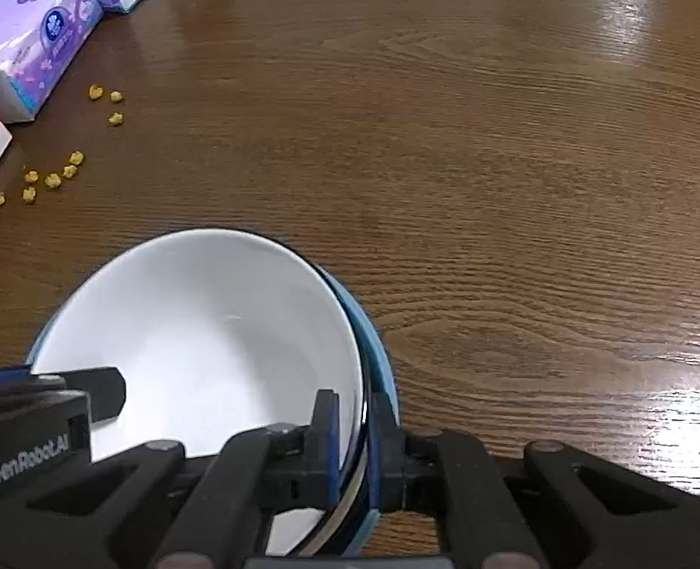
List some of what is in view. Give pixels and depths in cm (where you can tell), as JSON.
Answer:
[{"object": "blue bowl", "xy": [376, 363]}, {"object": "white bowl", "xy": [215, 333], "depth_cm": 18.9}]

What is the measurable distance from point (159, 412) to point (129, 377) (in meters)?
0.016

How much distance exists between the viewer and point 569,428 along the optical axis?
0.778ft

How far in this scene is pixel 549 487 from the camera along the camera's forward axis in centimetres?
7.8

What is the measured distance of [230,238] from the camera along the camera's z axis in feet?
0.549

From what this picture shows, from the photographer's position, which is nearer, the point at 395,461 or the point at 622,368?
the point at 395,461

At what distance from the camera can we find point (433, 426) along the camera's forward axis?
0.245m

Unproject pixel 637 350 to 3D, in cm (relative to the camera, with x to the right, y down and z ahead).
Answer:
(14.4, 3.4, 25.0)

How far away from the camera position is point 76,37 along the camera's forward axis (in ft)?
1.330

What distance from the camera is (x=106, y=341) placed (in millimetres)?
177

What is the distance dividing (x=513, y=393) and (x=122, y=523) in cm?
21.3

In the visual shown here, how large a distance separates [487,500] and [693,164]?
31.9cm

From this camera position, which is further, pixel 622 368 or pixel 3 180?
pixel 3 180

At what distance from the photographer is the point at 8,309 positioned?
299mm

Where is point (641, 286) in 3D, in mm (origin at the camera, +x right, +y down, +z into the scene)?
(154, 2, 266)

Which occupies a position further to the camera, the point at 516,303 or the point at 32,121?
the point at 32,121

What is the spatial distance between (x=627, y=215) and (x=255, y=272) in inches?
8.75

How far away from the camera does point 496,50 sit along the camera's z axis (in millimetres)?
360
